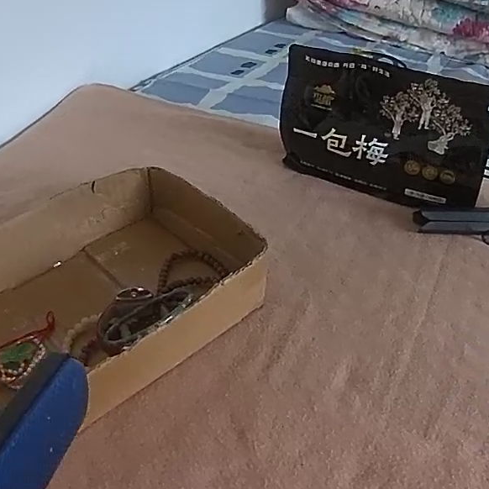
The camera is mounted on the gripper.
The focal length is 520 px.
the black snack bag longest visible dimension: 23.5 centimeters
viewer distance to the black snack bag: 55.1 centimeters
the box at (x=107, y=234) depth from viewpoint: 46.9 centimeters
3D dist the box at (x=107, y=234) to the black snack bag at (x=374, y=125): 29.8 centimeters
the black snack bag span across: 14.8 centimeters
